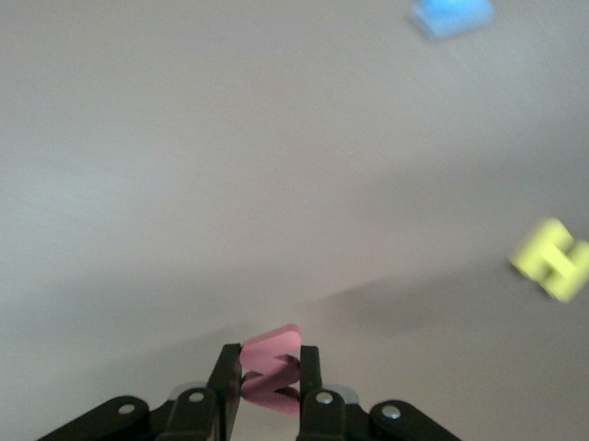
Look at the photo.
Question: What depth would a depth sensor at the camera report for the surface at (139, 282) (cm)?
Answer: It's roughly 23.0 cm from the lens.

Question: From the camera, how far is the surface at (179, 51) (cm)?
Answer: About 21.5 cm from the camera.

Question: How far is the surface at (135, 389) from where the picture was taken (cm)?
Answer: The surface at (135, 389) sits about 23.7 cm away.

Question: Guess how far the surface at (92, 295) is from the lens. In cm, please.
Answer: That's 23.2 cm.

Question: What's the straight distance from the surface at (92, 295) over to the surface at (179, 51) (cm)?
Answer: About 15.1 cm.

